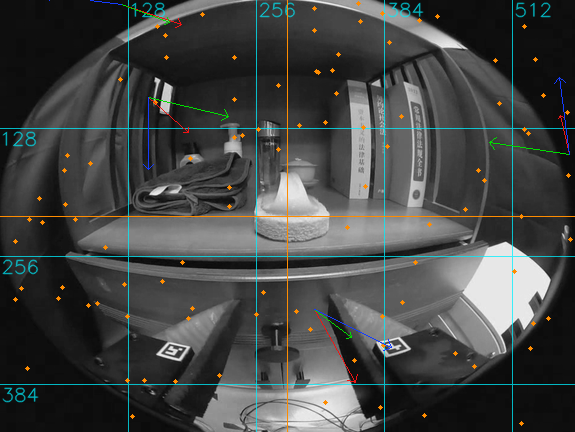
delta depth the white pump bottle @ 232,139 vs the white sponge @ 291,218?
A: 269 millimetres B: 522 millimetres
A: 269 millimetres
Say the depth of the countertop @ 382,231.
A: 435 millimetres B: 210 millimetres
B: 210 millimetres
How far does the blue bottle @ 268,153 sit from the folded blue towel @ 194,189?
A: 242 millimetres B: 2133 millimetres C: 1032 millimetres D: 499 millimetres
A: 242 millimetres
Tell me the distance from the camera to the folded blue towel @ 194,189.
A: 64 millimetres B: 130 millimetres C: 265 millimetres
C: 265 millimetres
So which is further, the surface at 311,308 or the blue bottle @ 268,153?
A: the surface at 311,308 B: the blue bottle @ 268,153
B: the blue bottle @ 268,153
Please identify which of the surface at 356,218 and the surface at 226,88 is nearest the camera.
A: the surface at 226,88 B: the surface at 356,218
B: the surface at 356,218
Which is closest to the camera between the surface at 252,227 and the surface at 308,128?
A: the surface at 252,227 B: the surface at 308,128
A: the surface at 252,227
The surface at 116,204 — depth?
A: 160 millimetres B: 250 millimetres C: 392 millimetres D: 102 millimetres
B: 250 millimetres
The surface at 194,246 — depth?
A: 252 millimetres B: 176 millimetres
B: 176 millimetres
